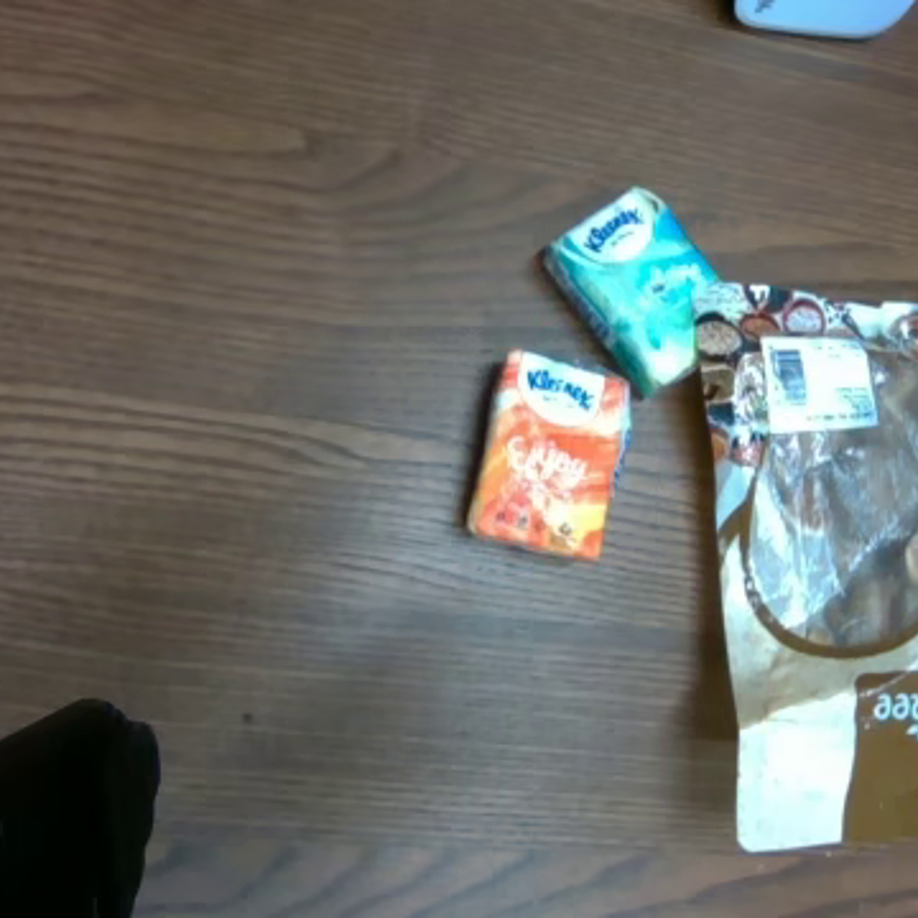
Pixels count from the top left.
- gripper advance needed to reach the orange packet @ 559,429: 22 cm
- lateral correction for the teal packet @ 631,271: right
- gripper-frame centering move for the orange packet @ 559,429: right by 1 cm and down by 6 cm
